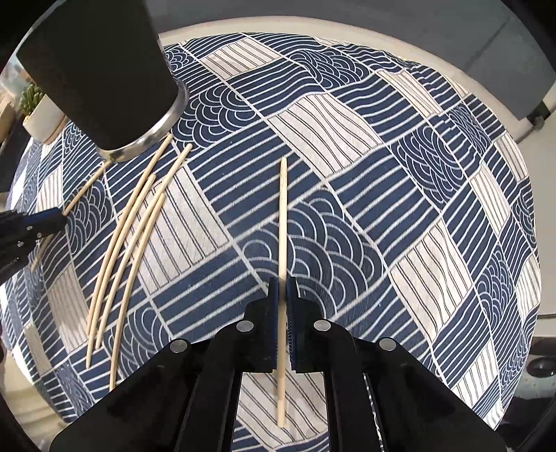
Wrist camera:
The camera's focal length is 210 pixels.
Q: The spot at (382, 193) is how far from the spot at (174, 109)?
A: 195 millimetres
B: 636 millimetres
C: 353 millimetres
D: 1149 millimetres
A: A
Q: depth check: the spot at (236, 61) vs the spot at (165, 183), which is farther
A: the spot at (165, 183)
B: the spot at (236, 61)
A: B
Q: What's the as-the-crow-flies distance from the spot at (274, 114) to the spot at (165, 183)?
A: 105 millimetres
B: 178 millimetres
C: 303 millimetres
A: A
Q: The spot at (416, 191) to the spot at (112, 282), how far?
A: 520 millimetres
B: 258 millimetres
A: B
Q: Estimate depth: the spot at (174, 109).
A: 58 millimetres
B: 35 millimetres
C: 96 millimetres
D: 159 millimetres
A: D
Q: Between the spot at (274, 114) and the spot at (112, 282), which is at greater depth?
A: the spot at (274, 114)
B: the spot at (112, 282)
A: A
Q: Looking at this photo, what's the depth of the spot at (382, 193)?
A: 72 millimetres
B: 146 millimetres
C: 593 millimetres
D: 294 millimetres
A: B
